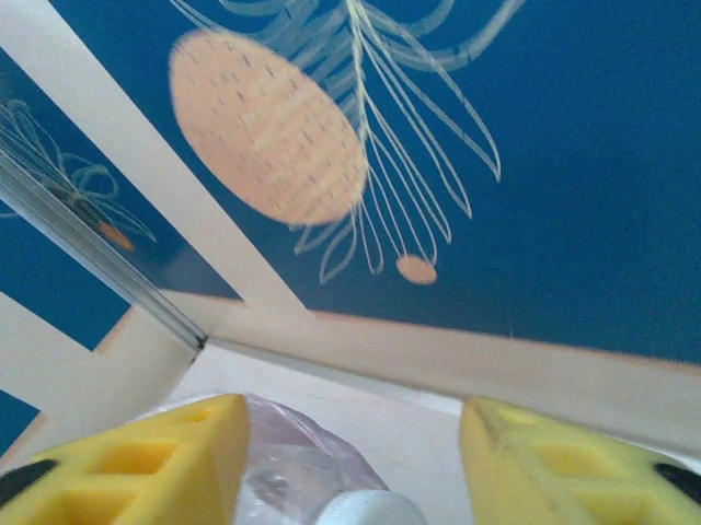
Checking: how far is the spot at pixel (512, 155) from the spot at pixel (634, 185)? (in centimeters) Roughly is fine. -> 6 cm.
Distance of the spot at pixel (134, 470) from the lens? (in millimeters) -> 73 mm.
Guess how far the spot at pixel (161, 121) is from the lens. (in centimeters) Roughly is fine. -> 36 cm.
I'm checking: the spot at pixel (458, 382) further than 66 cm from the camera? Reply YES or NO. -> NO.
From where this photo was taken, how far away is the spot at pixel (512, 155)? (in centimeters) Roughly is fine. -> 23 cm.
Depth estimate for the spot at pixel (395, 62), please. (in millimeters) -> 223 mm.
